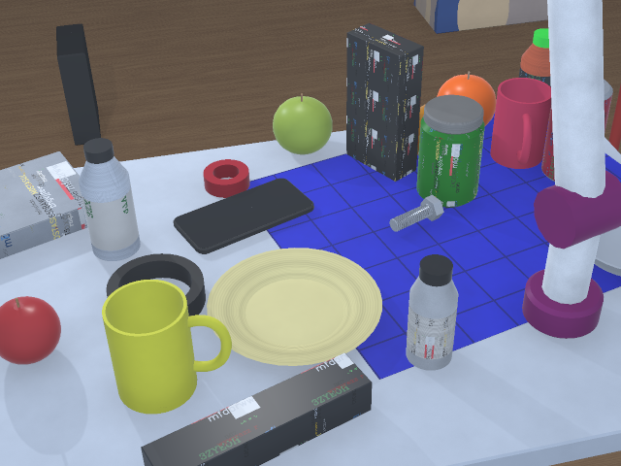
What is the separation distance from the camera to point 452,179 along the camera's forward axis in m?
1.06

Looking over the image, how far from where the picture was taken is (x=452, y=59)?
2.98 m

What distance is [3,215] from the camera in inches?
41.29

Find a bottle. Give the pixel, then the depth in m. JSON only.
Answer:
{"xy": [108, 203], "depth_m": 0.979}

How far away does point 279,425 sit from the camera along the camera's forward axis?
0.79 metres

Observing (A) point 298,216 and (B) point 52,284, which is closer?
(B) point 52,284

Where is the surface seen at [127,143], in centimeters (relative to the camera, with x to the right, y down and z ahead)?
(-51.7, -25.4, 261.5)

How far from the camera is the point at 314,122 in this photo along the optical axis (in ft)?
3.76

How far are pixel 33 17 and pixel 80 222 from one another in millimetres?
2458

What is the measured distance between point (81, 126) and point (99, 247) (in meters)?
1.64

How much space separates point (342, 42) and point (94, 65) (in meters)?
0.82

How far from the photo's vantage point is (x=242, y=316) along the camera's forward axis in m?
0.94

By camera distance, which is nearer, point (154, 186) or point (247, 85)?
point (154, 186)

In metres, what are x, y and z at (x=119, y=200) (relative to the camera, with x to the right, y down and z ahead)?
(-0.203, -0.035, 0.984)

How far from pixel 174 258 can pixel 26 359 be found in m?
0.19

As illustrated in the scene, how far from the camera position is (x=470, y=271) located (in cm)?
100.0

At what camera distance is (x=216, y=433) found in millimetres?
781

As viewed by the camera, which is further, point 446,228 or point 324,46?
point 324,46

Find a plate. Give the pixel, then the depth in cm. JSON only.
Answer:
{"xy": [296, 306], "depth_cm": 95.5}
